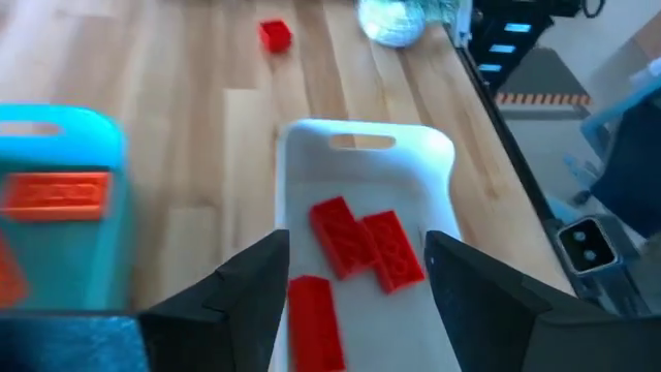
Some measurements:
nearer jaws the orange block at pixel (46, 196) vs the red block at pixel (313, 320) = the red block
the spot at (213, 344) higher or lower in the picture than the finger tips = lower
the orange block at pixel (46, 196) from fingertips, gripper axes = left 221 mm, down 33 mm, forward 129 mm
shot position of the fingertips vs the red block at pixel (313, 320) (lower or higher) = higher
